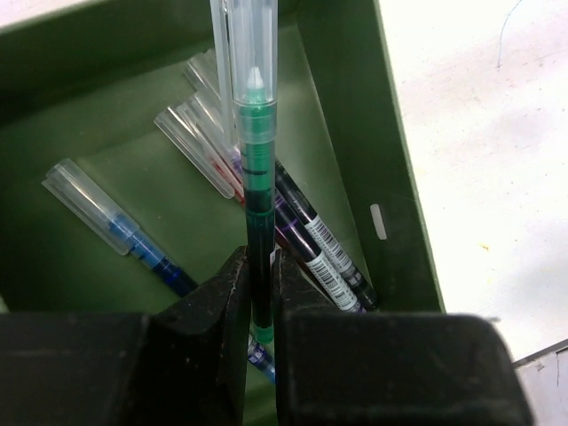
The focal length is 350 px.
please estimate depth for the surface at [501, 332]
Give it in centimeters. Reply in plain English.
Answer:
Depth: 36.2 cm.
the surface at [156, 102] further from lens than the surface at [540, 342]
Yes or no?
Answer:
no
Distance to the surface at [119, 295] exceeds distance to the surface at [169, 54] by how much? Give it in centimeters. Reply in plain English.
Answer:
The gap is 2.1 cm.
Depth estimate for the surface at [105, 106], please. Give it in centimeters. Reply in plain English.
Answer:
Approximately 13.8 cm.
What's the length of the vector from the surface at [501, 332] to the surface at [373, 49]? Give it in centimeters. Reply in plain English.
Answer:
My estimate is 37.8 cm.
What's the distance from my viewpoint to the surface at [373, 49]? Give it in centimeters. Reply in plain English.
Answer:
The surface at [373, 49] sits about 9.7 cm away.
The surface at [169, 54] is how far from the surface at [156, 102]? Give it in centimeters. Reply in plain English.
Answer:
The distance is about 1.9 cm.
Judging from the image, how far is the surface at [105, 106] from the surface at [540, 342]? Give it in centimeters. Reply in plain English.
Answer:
About 45.8 cm, straight-line.
